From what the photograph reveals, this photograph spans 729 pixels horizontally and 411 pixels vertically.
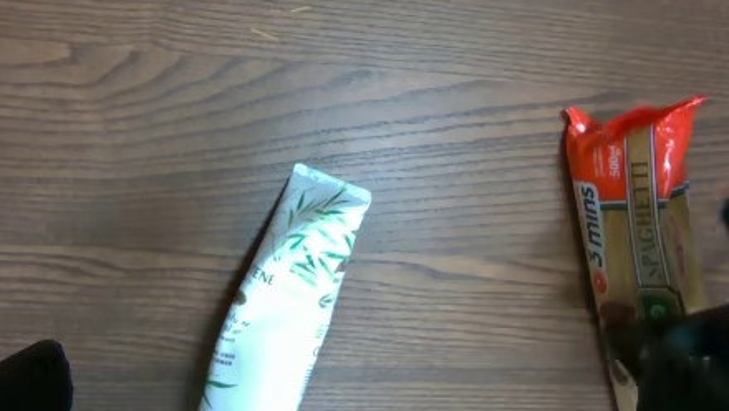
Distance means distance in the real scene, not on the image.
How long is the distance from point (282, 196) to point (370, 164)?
0.197ft

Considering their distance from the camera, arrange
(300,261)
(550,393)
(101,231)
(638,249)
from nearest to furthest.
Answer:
(300,261) < (101,231) < (638,249) < (550,393)

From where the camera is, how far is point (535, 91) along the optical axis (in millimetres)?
372

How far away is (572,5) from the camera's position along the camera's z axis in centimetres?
37.9

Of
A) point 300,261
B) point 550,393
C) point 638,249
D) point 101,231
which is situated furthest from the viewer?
point 550,393

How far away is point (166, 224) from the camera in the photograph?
32.4 cm

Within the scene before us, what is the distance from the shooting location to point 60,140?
0.313 meters

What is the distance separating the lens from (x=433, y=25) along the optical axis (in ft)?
1.175

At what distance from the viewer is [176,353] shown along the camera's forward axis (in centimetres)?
32.4

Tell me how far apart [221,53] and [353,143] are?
0.330ft

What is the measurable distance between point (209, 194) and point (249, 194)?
0.95 inches

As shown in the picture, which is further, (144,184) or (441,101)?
(441,101)

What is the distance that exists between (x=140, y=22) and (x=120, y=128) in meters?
0.067

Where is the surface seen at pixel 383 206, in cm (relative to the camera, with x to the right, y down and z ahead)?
(1.2, 0.0, 35.0)

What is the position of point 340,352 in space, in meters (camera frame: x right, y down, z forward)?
(-0.016, 0.092, 0.343)

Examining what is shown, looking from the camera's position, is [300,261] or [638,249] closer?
[300,261]

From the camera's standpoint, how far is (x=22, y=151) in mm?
309

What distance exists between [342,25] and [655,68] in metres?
0.230

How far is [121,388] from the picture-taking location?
0.318 m

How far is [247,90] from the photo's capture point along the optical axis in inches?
13.15

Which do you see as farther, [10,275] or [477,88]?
[477,88]

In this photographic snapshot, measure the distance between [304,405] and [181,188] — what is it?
0.506 ft

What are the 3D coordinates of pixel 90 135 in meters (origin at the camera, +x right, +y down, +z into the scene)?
(-0.165, -0.042, 0.316)
